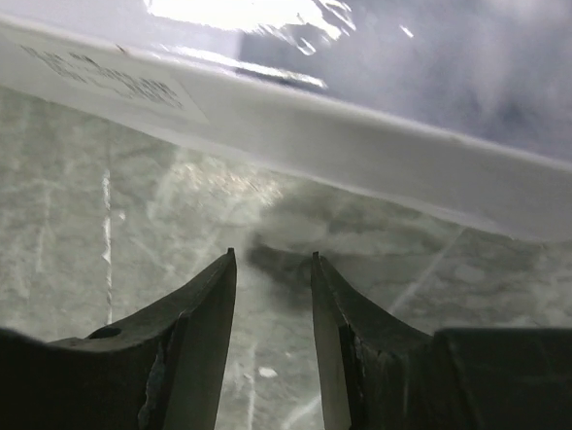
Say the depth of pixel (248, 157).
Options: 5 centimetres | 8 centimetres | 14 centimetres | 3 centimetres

14 centimetres

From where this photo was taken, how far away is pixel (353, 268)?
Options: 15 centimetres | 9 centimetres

15 centimetres

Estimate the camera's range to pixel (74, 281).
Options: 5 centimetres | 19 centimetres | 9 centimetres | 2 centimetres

19 centimetres

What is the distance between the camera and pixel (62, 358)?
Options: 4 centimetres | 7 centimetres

4 centimetres

